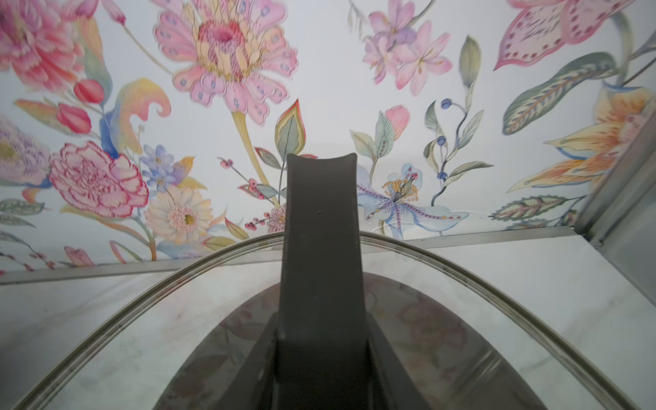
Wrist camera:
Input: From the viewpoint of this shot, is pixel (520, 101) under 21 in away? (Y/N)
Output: Y
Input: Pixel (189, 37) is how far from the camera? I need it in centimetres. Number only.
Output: 24.3
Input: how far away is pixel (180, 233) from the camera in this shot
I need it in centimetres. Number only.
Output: 41.8
